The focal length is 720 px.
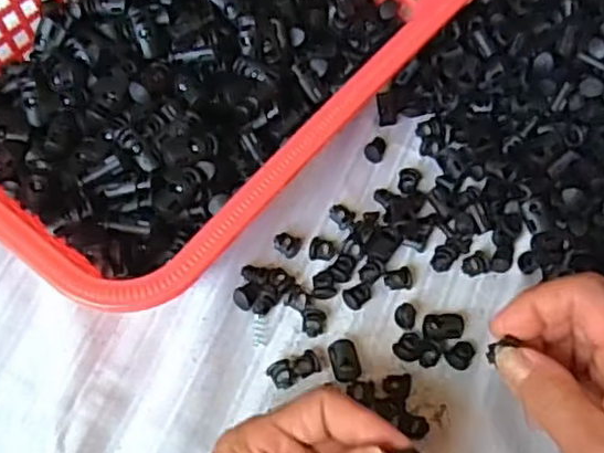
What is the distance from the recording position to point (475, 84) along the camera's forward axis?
419 millimetres

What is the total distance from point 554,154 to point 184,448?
0.806ft

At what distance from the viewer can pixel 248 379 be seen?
36.4 centimetres

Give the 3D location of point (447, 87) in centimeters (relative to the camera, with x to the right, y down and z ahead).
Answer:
(8.4, -8.0, 42.8)

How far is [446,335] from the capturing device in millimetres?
369

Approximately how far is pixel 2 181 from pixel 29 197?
0.078ft

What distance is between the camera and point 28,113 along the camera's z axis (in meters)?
0.378

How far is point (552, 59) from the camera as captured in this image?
402 mm

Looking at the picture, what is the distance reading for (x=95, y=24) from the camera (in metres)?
0.413

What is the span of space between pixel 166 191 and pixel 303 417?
4.97 inches

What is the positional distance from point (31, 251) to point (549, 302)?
216mm

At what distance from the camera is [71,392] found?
1.140ft

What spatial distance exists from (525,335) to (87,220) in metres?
0.209

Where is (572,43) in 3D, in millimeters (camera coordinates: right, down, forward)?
(147, -100, 408)

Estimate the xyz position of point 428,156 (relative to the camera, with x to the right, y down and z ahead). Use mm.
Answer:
(72, -40, 423)

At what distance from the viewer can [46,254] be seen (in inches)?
11.88

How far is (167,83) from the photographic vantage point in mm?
381

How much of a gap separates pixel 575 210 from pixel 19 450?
308 mm
